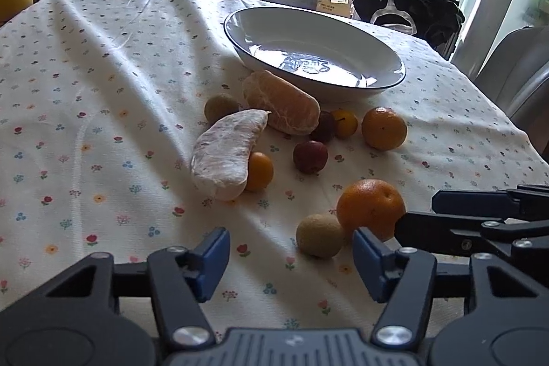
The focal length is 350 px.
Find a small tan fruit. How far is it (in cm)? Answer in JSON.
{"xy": [319, 235], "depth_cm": 19.3}
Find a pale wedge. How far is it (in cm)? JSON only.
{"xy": [227, 154], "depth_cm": 21.1}
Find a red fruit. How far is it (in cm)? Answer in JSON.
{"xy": [310, 157], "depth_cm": 24.7}
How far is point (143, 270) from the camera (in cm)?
9.0
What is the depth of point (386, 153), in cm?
30.1
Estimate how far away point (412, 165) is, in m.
0.30
